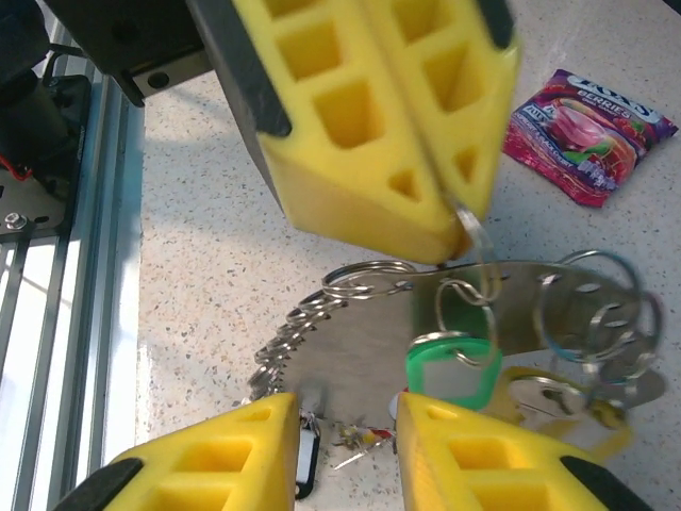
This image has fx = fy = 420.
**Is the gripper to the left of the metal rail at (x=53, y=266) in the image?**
No.

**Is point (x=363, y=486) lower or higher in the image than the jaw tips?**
Lower.

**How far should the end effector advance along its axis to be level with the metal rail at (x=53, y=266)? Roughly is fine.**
21 cm.

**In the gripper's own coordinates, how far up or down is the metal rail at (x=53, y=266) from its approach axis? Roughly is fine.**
7 cm down.

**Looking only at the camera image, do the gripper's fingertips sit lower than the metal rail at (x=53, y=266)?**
Yes.

